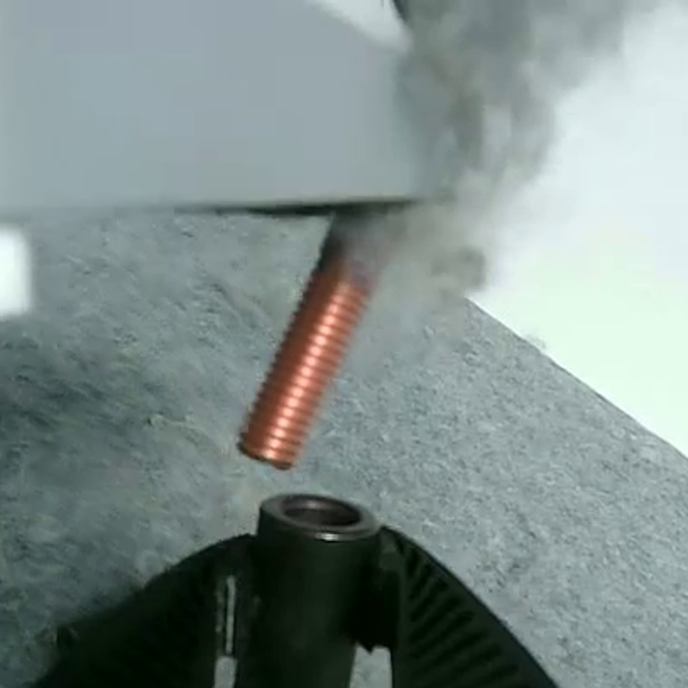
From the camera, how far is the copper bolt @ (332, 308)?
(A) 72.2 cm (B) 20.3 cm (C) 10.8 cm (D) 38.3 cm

C

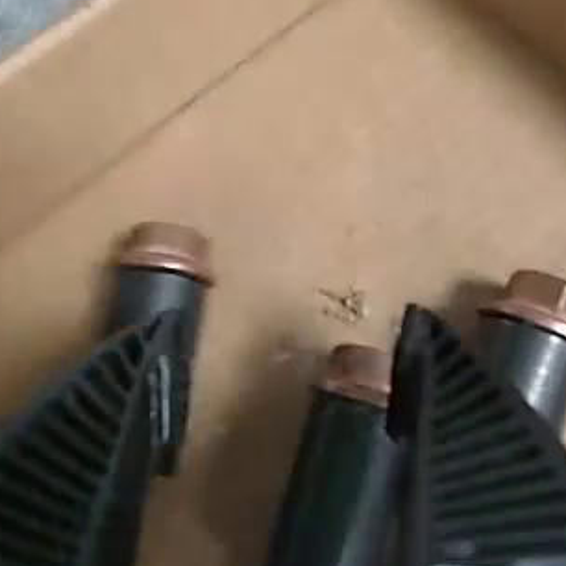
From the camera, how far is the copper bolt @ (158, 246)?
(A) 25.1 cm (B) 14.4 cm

B

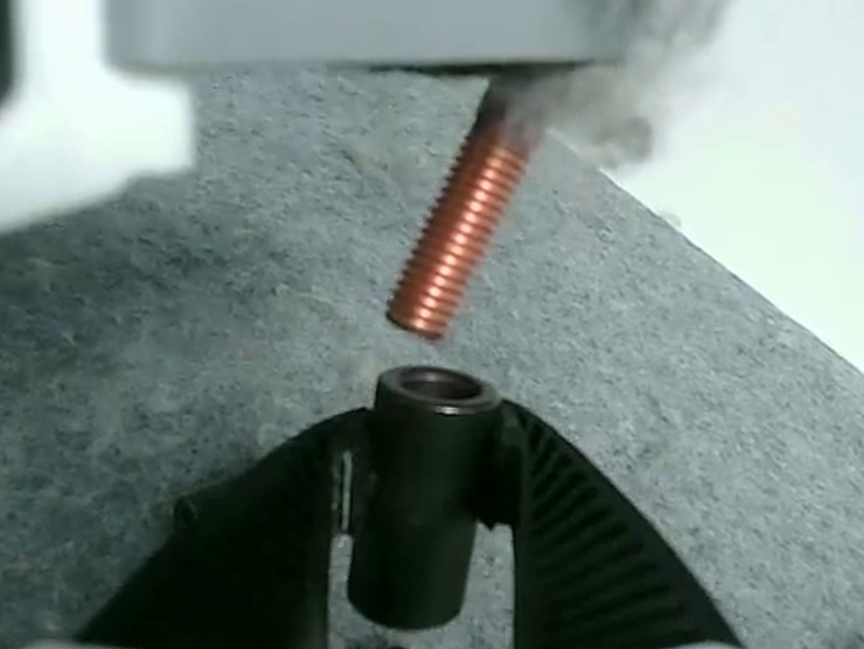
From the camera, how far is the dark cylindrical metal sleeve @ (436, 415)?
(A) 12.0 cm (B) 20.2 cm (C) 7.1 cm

A

